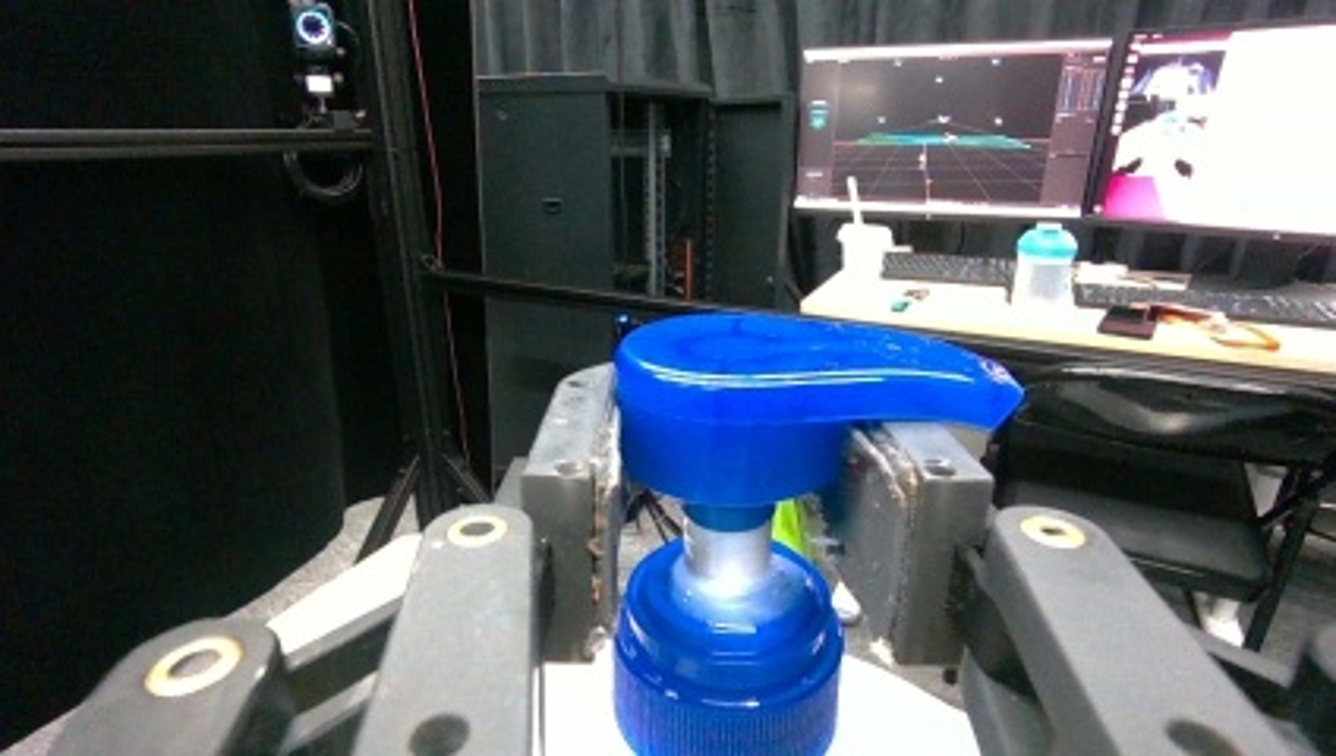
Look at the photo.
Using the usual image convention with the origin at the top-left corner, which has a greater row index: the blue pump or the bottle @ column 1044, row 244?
the blue pump
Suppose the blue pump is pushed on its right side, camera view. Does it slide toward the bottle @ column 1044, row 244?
no
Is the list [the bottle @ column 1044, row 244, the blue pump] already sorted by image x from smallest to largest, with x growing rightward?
no
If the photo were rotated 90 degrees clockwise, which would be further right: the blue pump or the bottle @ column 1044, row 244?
the bottle
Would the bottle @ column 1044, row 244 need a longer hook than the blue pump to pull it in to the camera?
yes
